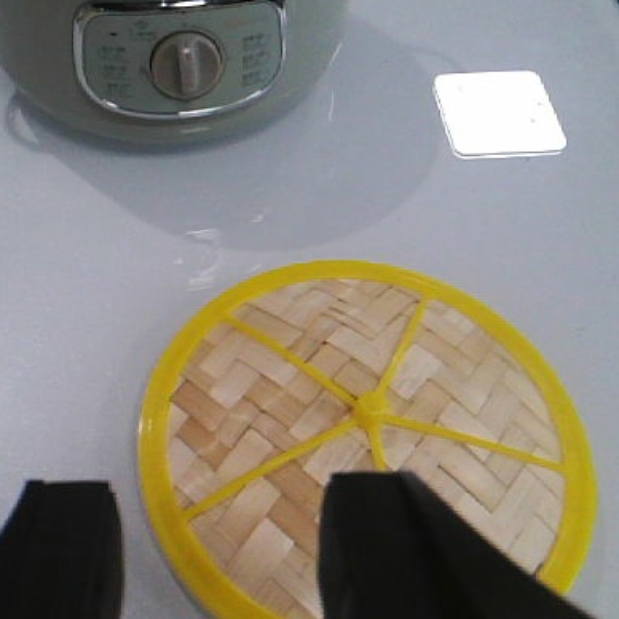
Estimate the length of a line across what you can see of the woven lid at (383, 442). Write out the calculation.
Physical size ≈ 22.1 cm
Edge pixels: (153, 527), (556, 379)
Size in the image = √((556 − 153)² + (527 − 379)²) = 429 px
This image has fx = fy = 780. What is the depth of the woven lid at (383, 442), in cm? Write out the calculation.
Depth = focal length × physical size ÷ size in the image = 780 × 22.1 ÷ 429 = 40.2 cm
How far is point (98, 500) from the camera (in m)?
0.097
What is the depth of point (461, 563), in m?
0.082
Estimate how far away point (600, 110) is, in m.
0.555
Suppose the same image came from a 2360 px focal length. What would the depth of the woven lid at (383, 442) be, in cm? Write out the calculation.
Depth = focal length × physical size ÷ size in the image = 2360 × 22.1 ÷ 429 = 121.6 cm
